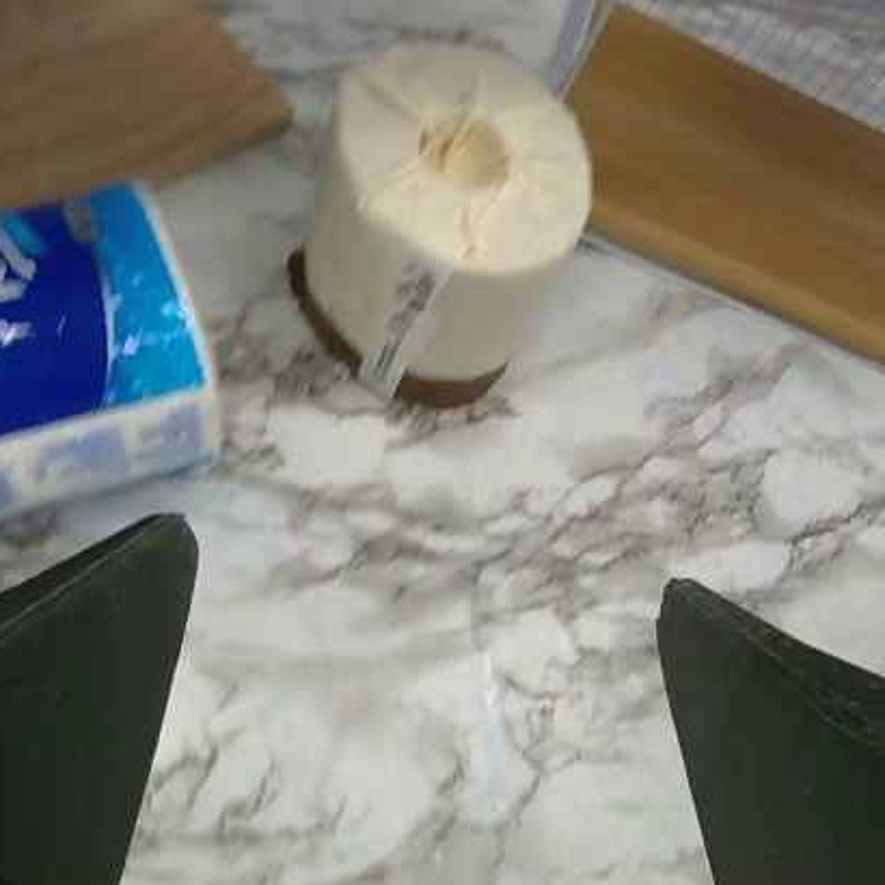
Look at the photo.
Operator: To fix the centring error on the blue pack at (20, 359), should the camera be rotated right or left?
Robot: Left.
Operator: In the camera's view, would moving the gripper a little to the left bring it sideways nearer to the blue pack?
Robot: Yes.
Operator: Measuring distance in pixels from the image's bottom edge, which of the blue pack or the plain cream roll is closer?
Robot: The blue pack.
